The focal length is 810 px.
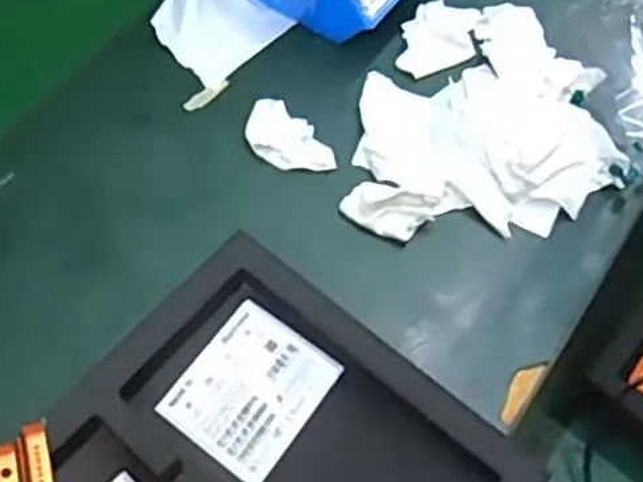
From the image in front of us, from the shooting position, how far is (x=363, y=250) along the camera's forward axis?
535 millimetres

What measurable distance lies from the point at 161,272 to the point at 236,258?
0.060 meters

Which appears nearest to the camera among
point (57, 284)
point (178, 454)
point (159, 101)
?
point (178, 454)

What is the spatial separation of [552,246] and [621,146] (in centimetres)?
9.2

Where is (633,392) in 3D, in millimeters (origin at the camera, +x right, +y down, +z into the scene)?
(245, 117, 675)

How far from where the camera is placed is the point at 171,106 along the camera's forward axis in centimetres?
58.0

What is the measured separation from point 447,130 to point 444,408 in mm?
187

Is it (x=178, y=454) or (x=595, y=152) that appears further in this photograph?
(x=595, y=152)

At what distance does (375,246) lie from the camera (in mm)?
537

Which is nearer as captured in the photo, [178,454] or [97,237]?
[178,454]

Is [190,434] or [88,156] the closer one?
[190,434]

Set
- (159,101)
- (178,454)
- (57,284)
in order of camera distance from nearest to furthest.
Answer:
(178,454), (57,284), (159,101)

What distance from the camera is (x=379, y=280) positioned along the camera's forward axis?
1.726 feet

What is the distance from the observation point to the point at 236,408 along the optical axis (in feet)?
1.541

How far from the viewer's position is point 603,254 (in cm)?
54.3

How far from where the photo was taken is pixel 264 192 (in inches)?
21.76

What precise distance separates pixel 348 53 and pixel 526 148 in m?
0.153

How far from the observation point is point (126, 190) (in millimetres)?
543

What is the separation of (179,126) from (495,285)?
241mm

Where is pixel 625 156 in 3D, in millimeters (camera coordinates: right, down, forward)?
(201, -57, 548)

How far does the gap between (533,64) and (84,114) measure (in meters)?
0.330

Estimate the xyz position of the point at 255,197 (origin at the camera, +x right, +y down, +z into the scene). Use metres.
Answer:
(-0.046, -0.030, 0.551)

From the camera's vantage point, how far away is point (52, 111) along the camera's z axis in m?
0.570
